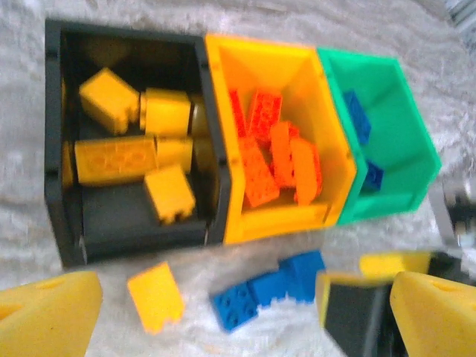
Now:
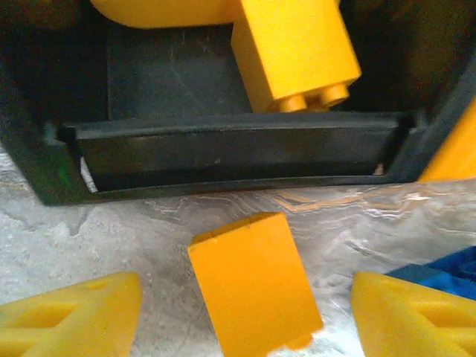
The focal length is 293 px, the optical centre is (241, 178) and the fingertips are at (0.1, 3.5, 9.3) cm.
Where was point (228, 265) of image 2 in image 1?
[143, 289]
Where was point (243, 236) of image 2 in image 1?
[149, 275]
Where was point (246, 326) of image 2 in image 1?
[153, 315]
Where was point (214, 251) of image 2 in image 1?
[137, 283]
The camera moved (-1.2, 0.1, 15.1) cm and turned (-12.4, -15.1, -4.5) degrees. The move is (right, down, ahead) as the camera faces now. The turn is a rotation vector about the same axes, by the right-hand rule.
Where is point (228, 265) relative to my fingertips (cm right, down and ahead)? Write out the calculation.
Same point in image 1: (143, 289)
Lens distortion: small
Corrected for the turn = (143, 289) rotated by (12.4, 15.1, 4.5) degrees = (222, 213)
Parallax in y = 213 − 265 = -52 px
Pixels from centre = 213 − 178 = 35 px
Depth = (focal length × move down − pixels from centre × move ahead) / parallax = (293 × 0.1 − 35 × 15.1) / (-52) = (29.3 − 528.5) / (-52) = -499.2 / (-52) = 9.6 cm
Right of the camera = (x − centre x) × depth / focal length = (228 − 241) × 9.6 / 293 = -0.4 cm
Down from the camera = (y − centre y) × depth / focal length = (265 − 178) × 9.6 / 293 = 2.9 cm
Offset = (right, down, depth) − fingertips = (-0.4, 2.9, 9.6) − (0.1, 3.5, 9.3) = (-0.5, -0.6, 0.3) cm
Between the fingers? maybe
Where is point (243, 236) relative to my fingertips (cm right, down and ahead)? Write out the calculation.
Same point in image 1: (149, 275)
Lens distortion: small
Corrected for the turn = (149, 275) rotated by (12.4, 15.1, 4.5) degrees = (227, 201)
Parallax in y = 201 − 236 = -35 px
Pixels from centre = 201 − 178 = 23 px
Depth = (focal length × move down − pixels from centre × move ahead) / parallax = (293 × 0.1 − 23 × 15.1) / (-35) = (29.3 − 347.3) / (-35) = -318 / (-35) = 9.1 cm
Right of the camera = (x − centre x) × depth / focal length = (243 − 241) × 9.1 / 293 = 0.1 cm
Down from the camera = (y − centre y) × depth / focal length = (236 − 178) × 9.1 / 293 = 1.8 cm
Offset = (right, down, depth) − fingertips = (0.1, 1.8, 9.1) − (0.1, 3.5, 9.3) = (0.0, -1.7, -0.2) cm
Between the fingers? maybe
